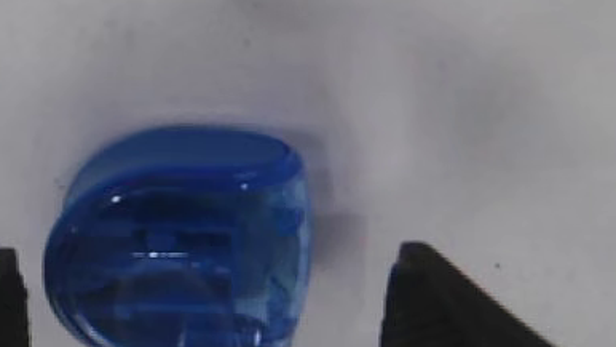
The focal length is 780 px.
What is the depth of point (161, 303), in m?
0.120
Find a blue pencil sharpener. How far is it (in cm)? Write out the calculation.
Position in the image: (181, 250)
Edge pixels: (45, 250), (310, 250)
Size in pixels = 310 - 45 = 265 px
True size: about 4.1 cm
Depth = focal length * true size / size in pixels = 780 * 4.1 / 265 = 12.1 cm
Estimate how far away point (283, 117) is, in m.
0.127
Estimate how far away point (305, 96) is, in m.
0.126
